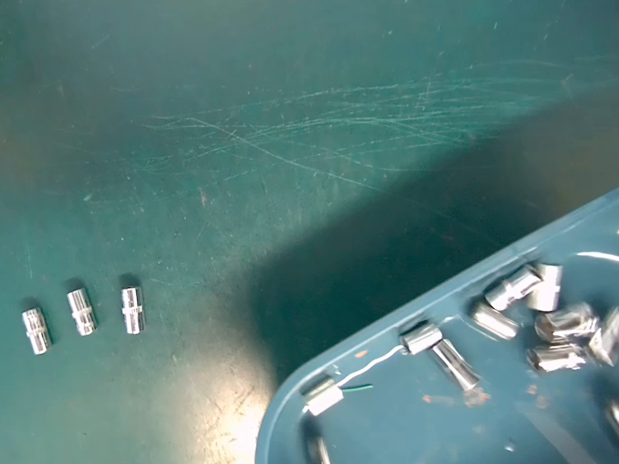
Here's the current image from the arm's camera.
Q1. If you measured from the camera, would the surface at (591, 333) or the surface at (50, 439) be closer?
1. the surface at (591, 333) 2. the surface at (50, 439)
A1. 2. the surface at (50, 439)

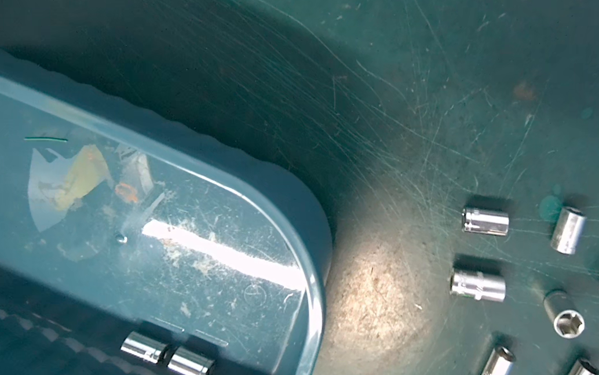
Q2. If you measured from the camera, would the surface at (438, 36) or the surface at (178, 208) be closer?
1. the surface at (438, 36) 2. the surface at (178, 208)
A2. 1. the surface at (438, 36)

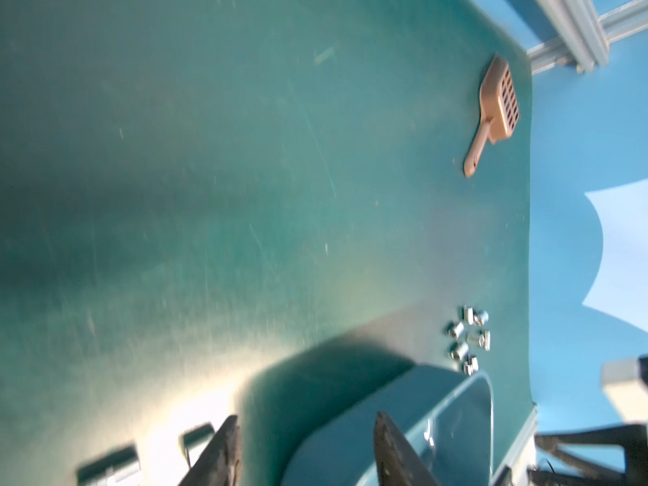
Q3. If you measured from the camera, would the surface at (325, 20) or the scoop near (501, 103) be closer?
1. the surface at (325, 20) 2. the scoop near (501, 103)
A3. 1. the surface at (325, 20)

